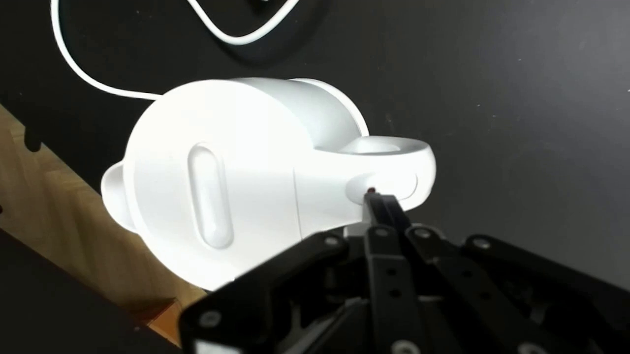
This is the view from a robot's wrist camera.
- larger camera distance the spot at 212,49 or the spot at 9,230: the spot at 9,230
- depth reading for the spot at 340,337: 0.08 meters
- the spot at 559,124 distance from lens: 0.31 meters
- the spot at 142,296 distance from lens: 1.46 meters
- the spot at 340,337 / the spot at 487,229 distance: 0.30 meters
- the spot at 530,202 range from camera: 0.33 meters
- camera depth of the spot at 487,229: 0.34 meters
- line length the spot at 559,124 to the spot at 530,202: 0.07 meters
